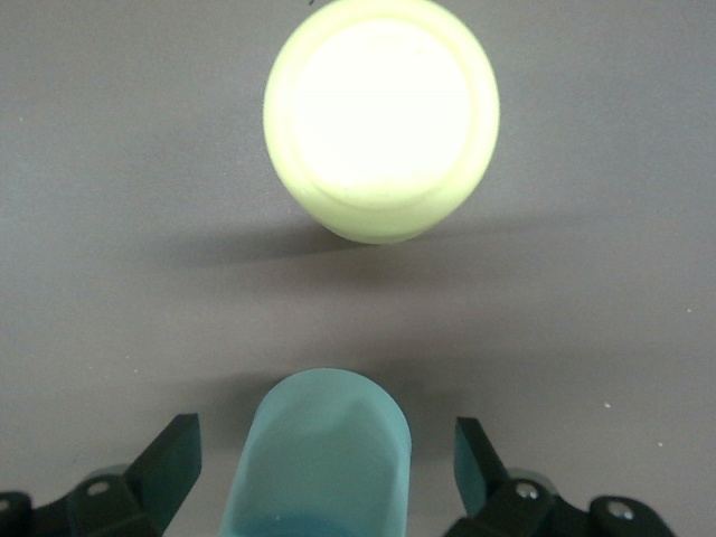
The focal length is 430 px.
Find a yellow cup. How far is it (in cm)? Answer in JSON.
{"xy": [382, 116], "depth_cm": 9.8}
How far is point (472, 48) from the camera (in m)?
0.097
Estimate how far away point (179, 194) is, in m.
0.185
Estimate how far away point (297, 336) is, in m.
0.194
